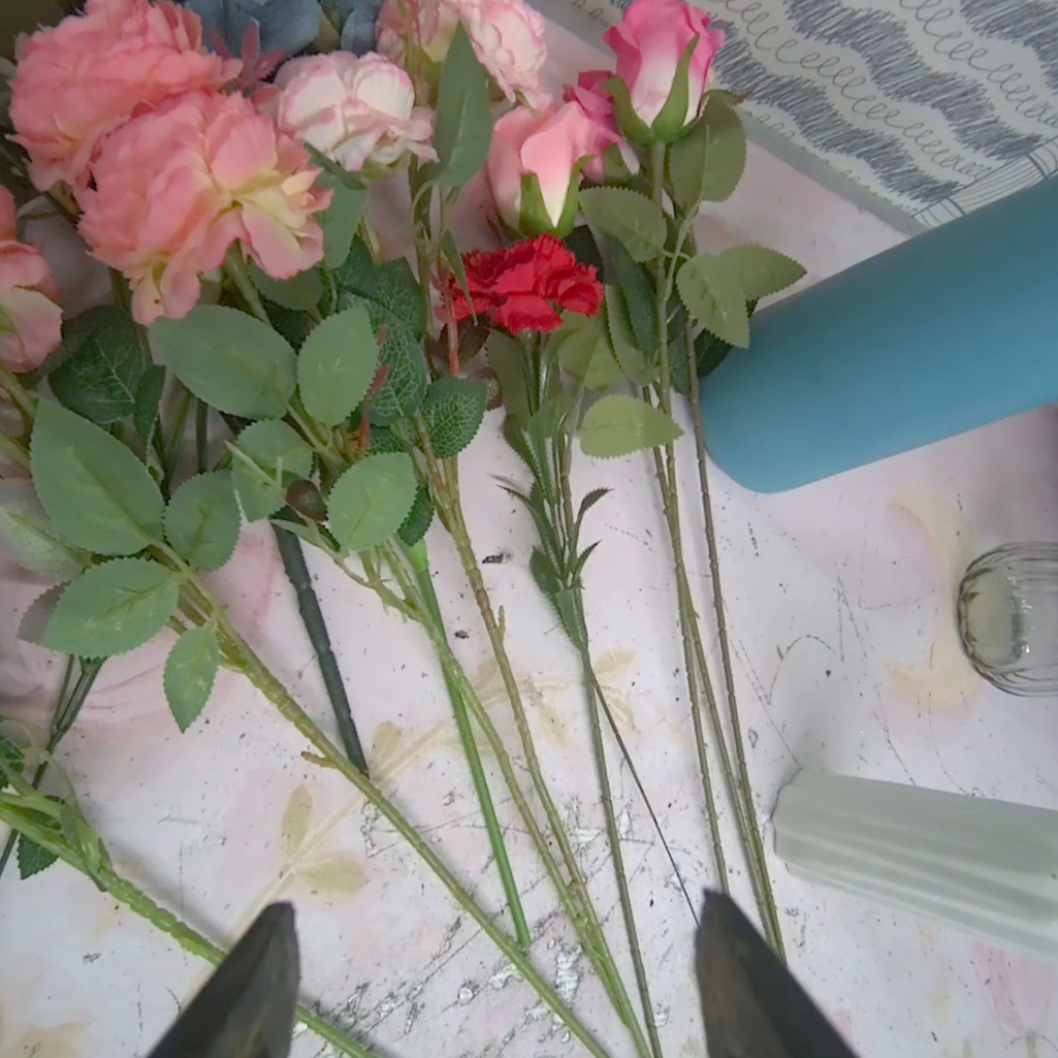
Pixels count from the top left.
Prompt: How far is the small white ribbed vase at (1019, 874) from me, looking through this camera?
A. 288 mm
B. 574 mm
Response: A

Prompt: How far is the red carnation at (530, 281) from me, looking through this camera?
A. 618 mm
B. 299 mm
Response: B

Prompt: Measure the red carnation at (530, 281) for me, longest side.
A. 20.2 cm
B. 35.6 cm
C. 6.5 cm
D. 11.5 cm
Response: C

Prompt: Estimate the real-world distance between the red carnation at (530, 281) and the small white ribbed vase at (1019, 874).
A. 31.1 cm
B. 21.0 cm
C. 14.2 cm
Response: A

